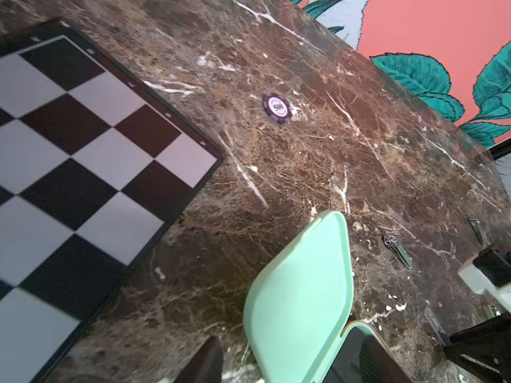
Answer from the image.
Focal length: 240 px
vertical distance from gripper axis to the checkered board located at <78, 164> (gripper frame) in inches? Round it. Answer: Up by 2 inches.
Looking down the gripper's axis, how far ahead of the tips is the checkered board located at <78, 164> in inches? Round it. Answer: Approximately 3 inches.
Which way is the purple poker chip located at <277, 106>, left or right of the gripper jaws? Answer: Left.
how far in front of the tool tip is the marble located at <369, 156>, along the approach
Report lengths in inches. Round it. Answer: Approximately 12 inches.
I'm aiming for the checkered board located at <78, 164>: left or right from here? Answer: Left.
lateral delta fingertips to the marble located at <369, 156>
Report lengths in inches. Round it. Answer: Right by 5 inches.
